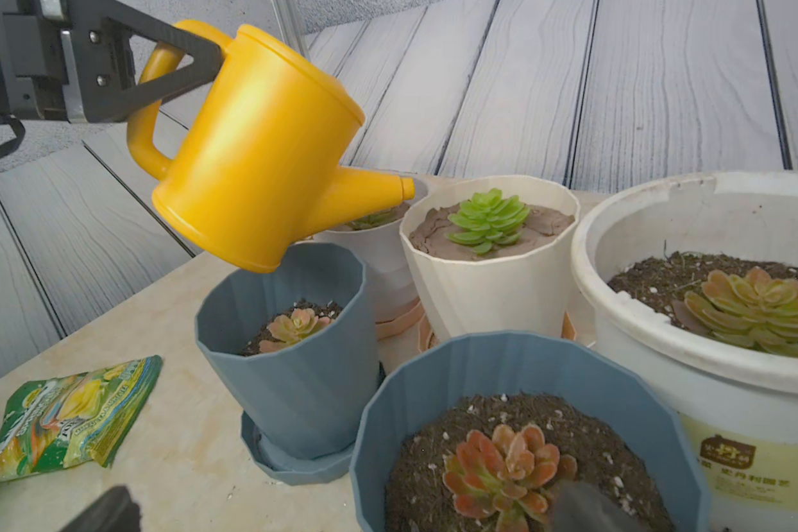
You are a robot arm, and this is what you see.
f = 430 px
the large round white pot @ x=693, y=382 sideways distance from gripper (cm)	right 15
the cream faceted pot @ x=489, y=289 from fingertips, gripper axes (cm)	right 9, then down 7, then forward 19
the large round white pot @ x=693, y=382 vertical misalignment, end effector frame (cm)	down 5
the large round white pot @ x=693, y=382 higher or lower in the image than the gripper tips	higher
